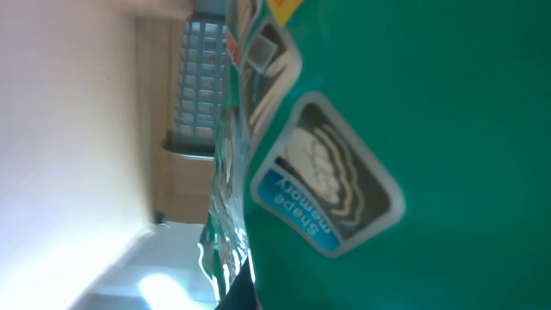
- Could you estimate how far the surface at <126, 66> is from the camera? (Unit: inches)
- Around 33.9 in
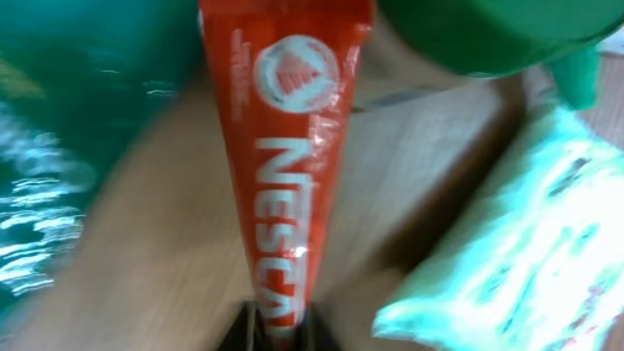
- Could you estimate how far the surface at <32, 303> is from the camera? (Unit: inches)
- Around 4.9 in
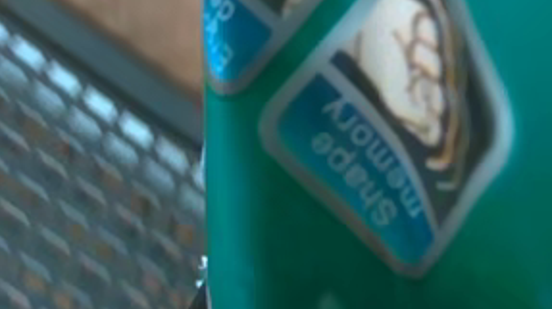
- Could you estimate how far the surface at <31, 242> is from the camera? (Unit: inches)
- Around 17.7 in
